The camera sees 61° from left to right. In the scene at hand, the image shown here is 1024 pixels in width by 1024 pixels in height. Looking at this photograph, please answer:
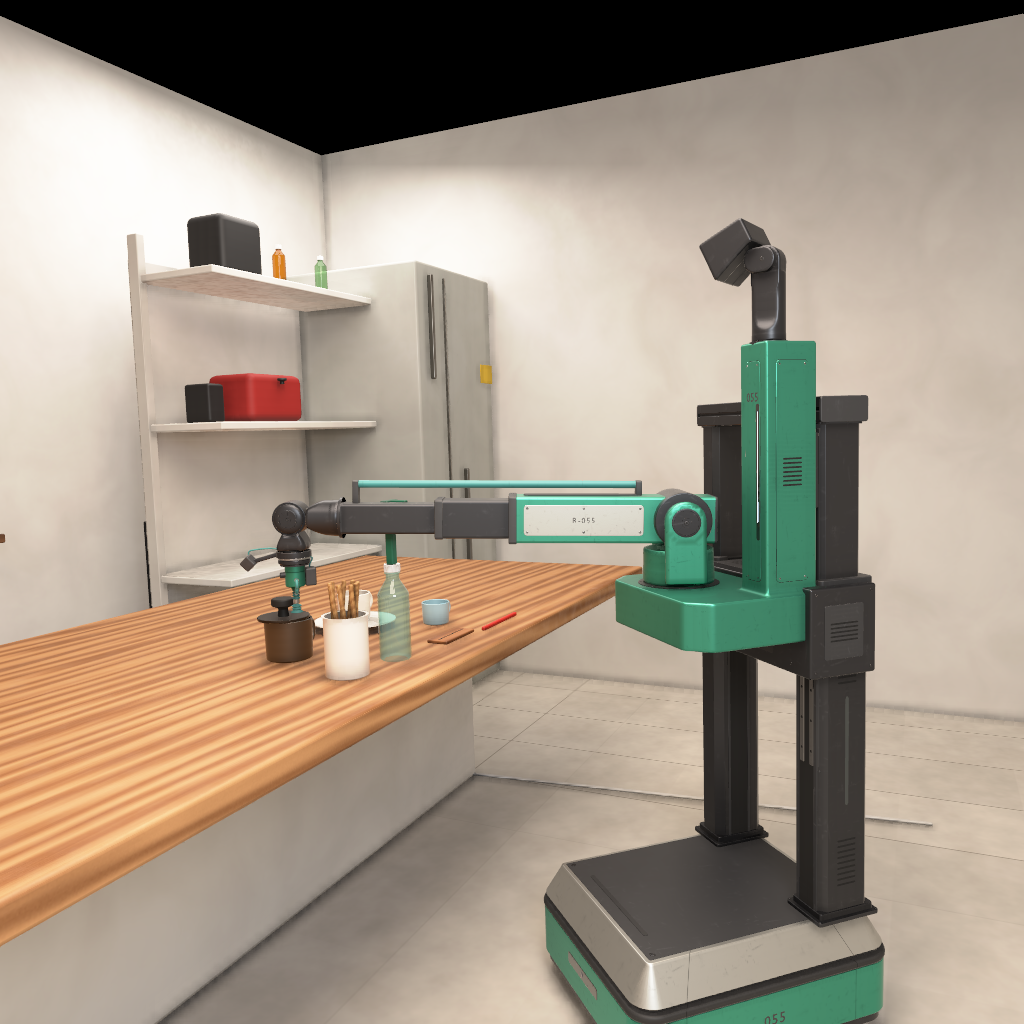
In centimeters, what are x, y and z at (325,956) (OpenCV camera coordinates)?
(-43.8, 104.4, 204.7)

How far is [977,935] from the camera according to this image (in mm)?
2050

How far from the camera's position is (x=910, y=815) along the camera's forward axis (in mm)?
2681

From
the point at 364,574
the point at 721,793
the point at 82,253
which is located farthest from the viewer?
the point at 82,253

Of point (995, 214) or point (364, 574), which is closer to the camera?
point (364, 574)

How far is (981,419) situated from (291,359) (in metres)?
2.89

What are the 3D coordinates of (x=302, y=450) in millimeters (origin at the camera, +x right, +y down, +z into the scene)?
(-958, -281, 3986)

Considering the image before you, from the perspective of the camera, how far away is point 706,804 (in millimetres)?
2051

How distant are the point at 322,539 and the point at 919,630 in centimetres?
261.5

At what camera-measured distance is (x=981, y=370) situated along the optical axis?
3.41 m

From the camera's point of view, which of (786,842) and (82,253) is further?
(82,253)

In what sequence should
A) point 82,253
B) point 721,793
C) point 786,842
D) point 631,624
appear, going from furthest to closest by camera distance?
point 82,253, point 786,842, point 721,793, point 631,624

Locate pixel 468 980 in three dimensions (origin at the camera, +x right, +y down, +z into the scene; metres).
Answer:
(-0.097, 1.043, 1.941)

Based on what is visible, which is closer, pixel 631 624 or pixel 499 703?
pixel 631 624

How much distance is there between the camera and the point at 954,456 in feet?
11.41

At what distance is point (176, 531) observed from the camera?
332.0 cm

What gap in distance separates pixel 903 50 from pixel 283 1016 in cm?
384.9

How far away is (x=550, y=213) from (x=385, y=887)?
3032 mm

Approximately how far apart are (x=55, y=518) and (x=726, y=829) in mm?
2604

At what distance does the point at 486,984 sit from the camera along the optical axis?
1925mm

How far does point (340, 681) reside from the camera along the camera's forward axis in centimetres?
166.0

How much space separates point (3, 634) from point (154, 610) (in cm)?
102.7

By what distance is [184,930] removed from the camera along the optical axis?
1881mm
